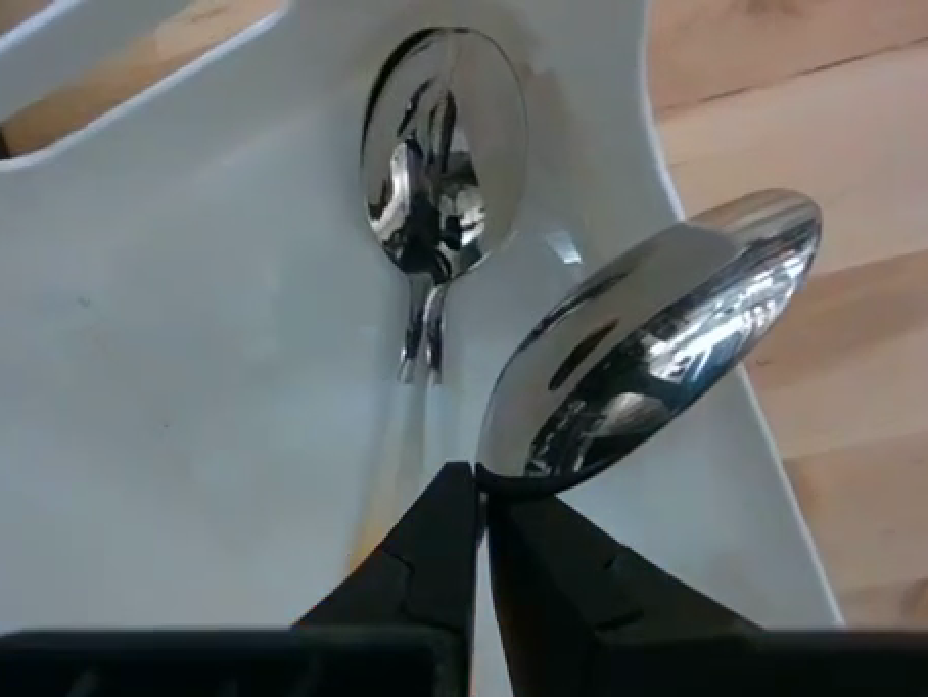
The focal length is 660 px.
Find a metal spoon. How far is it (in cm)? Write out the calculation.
Pixel: (444, 150)
Opposite edges: (366, 205), (518, 205)
Span in pixels = 518 - 366 = 152 px
Real span ≈ 3.5 cm
Distance from the camera = focal length · real span / span in pixels = 660 · 3.5 / 152 = 15.2 cm
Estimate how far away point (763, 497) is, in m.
0.181
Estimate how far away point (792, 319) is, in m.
0.170
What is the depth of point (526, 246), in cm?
16.5
